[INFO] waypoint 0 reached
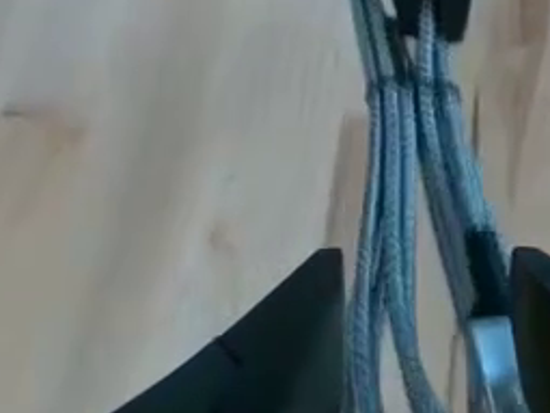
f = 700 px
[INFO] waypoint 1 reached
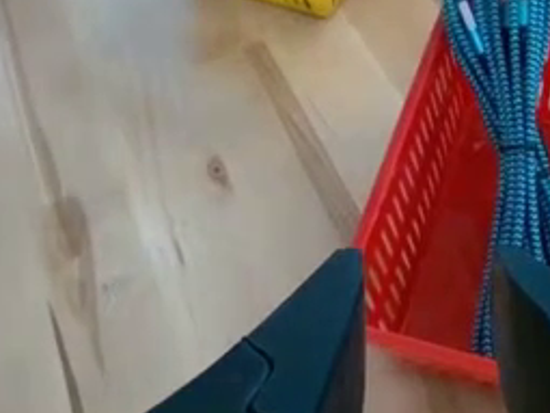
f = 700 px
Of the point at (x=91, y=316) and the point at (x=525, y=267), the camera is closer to the point at (x=525, y=267).
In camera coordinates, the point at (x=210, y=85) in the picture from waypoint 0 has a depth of 24.7 cm.
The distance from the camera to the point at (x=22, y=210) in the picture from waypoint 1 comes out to 33.0 cm.
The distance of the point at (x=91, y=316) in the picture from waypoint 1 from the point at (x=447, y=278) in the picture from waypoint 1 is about 14.2 cm.
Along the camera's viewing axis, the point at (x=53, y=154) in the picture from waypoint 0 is 25.1 cm out.
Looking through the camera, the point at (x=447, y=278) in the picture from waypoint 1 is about 26.6 cm away.
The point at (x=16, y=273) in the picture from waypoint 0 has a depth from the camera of 24.1 cm.
